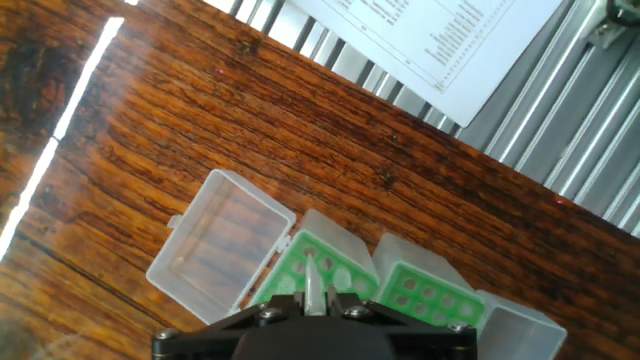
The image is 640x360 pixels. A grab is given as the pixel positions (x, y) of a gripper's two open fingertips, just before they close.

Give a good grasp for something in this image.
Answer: [[179, 209], [206, 226]]

